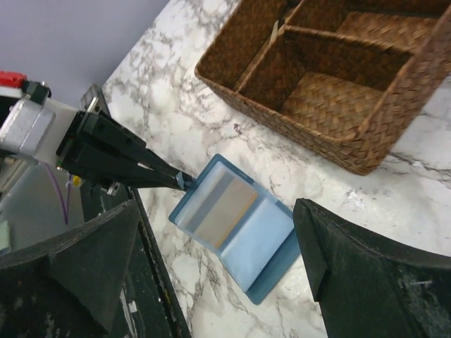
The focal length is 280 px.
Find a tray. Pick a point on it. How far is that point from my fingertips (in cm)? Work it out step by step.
Where the fingertips would meet: at (216, 207), depth ≈ 14.9 cm
Tray: at (337, 74), depth ≈ 33.1 cm
Forward = object depth - fingertip depth = 33.1 - 14.9 = 18.2 cm
Right of the fingertips ≈ 13.8 cm
Down from the fingertips ≈ -13.6 cm
Total distance = sqrt(forward^2 + right^2 + down^2) = sqrt(18.2^2 + 13.8^2 + (-13.6)^2) = 26.6 cm
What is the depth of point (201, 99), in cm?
48.5
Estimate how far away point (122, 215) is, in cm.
12.9
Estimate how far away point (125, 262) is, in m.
0.132
